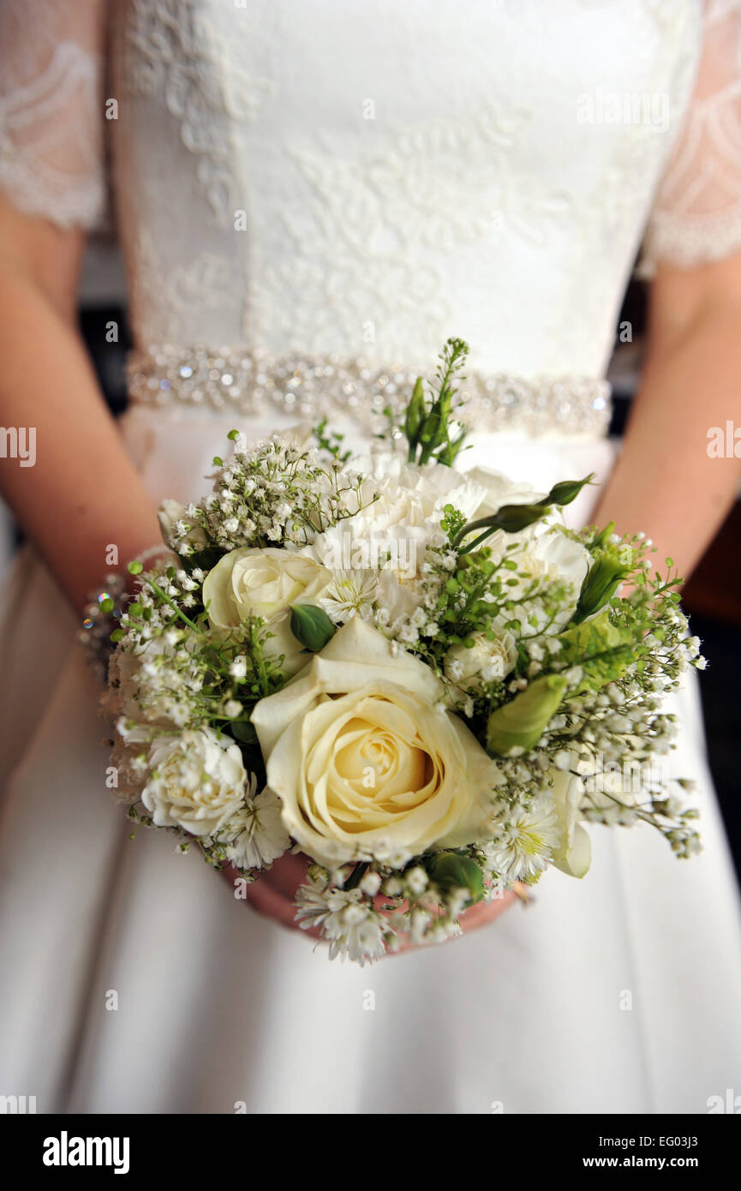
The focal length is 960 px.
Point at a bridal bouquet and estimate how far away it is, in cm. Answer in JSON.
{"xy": [397, 678], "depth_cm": 33.0}
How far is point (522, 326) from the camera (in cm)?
61.9
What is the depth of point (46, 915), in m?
0.524
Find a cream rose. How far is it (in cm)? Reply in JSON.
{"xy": [371, 755], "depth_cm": 32.8}
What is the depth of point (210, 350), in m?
0.606
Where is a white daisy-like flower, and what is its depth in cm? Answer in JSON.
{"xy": [343, 921], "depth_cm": 33.1}
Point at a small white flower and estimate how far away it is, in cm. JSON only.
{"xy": [525, 842], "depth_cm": 36.6}
